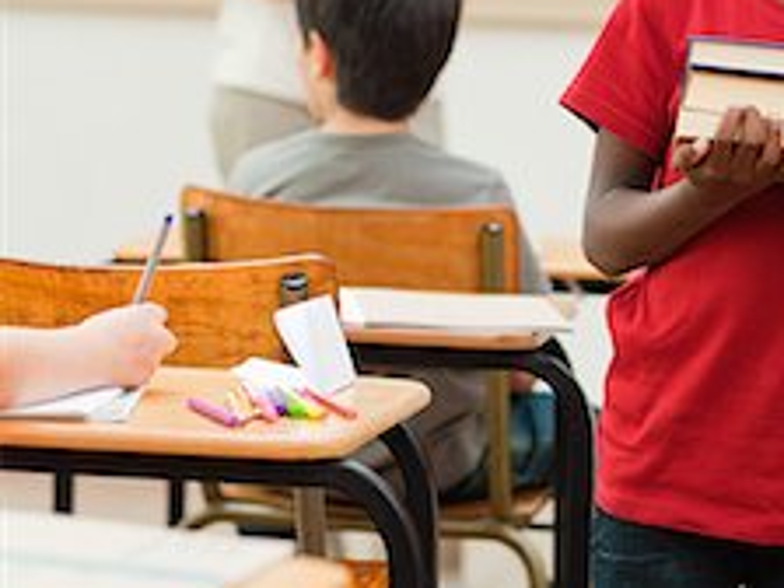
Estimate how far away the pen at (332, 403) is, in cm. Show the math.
Opposite edges: (303, 390), (355, 418)
Actual span across the view ~ 5.2 cm
Span in pixels = sqrt((355 - 303)**2 + (418 - 390)**2) = 59 px
Focal length ~ 5140 px
Distance from the camera = focal length * actual span / span in pixels = 5140 * 5.2 / 59 = 453.0 cm
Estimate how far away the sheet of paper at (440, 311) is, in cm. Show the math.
Opposite edges: (339, 309), (568, 319)
Actual span across the view ~ 24.4 cm
Span in pixels = sqrt((568 - 339)**2 + (319 - 309)**2) = 229 px
Distance from the camera = focal length * actual span / span in pixels = 5140 * 24.4 / 229 = 547.7 cm
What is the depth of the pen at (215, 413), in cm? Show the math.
Opposite edges: (187, 403), (244, 422)
Actual span across the view ~ 5.1 cm
Span in pixels = sqrt((244 - 187)**2 + (422 - 403)**2) = 60 px
Distance from the camera = focal length * actual span / span in pixels = 5140 * 5.1 / 60 = 436.9 cm
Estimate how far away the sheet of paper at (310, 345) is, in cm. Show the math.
Opposite edges: (301, 301), (332, 396)
Actual span across the view ~ 9.2 cm
Span in pixels = sqrt((332 - 301)**2 + (396 - 301)**2) = 100 px
Distance from the camera = focal length * actual span / span in pixels = 5140 * 9.2 / 100 = 472.9 cm
